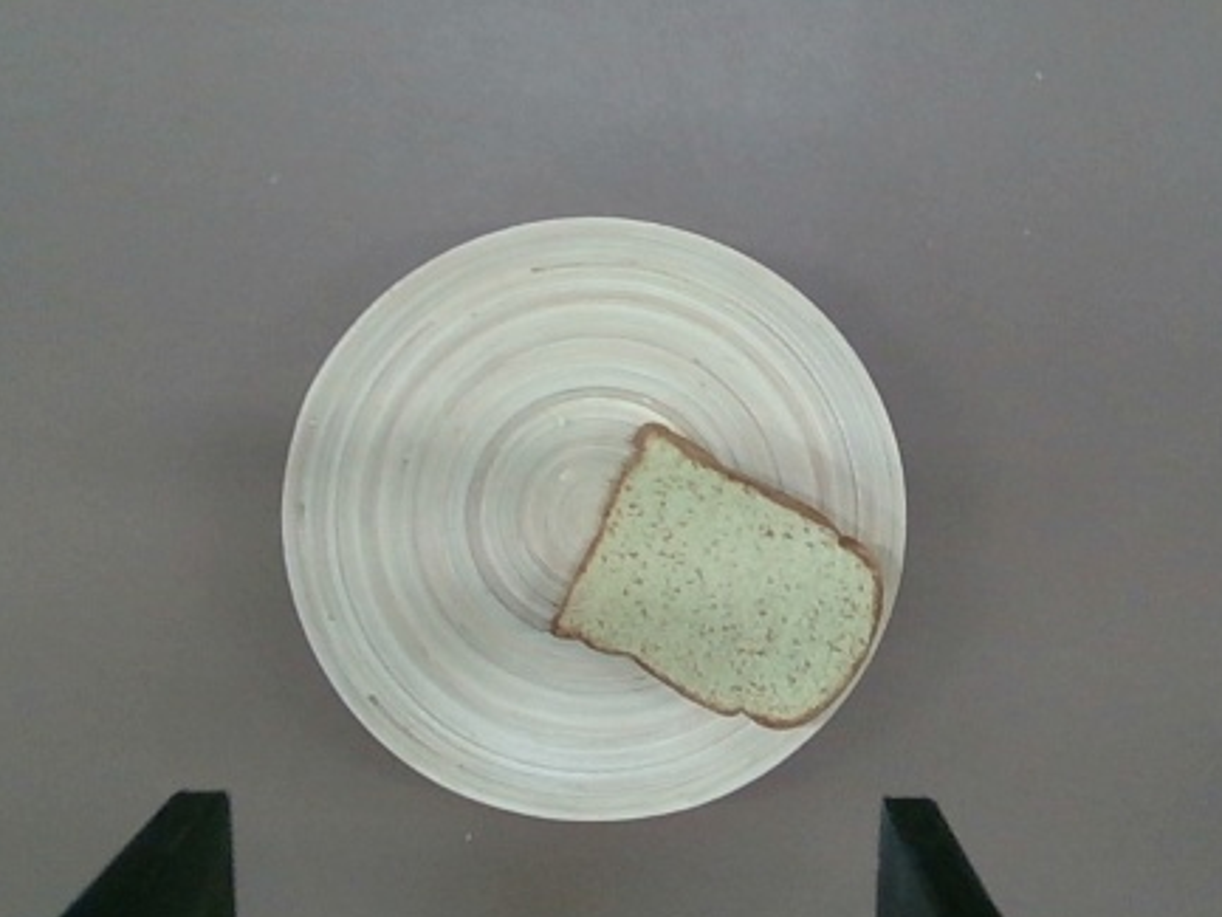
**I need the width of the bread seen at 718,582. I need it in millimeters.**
138 mm

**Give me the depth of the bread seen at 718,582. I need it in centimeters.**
52.8 cm

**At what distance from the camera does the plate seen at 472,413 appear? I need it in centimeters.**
53.6 cm

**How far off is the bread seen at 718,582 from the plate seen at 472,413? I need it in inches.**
5.7 in

